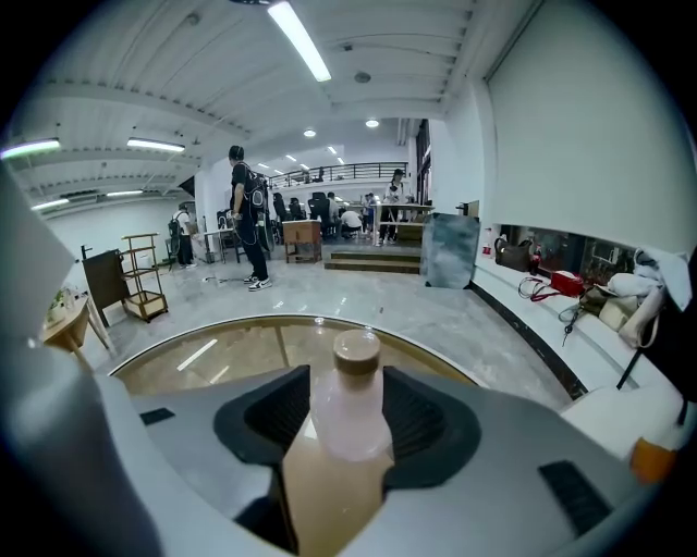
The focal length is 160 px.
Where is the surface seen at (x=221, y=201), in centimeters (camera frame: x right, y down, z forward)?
(-345.5, -227.2, 355.8)

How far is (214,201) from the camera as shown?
132.34 inches

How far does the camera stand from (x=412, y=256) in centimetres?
247.2

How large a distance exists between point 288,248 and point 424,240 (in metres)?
2.290

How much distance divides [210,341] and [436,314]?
4.311ft

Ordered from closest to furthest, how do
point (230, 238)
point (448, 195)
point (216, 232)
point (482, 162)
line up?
point (482, 162) → point (448, 195) → point (216, 232) → point (230, 238)

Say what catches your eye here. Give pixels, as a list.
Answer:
- container (351, 408)

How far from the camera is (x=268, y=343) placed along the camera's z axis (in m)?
0.315

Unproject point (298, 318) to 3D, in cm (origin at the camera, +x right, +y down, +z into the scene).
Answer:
(-10.1, 6.8, 32.4)

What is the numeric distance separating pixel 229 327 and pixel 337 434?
30.7 cm

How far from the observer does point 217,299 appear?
1.452m

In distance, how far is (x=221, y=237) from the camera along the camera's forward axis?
322.1 cm

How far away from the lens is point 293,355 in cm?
31.3

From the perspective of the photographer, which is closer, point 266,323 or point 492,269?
point 266,323

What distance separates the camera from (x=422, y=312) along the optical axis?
1.215 meters

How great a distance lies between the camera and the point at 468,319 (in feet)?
3.553

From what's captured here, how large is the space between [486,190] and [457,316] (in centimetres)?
135.1

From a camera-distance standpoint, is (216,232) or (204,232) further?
(204,232)
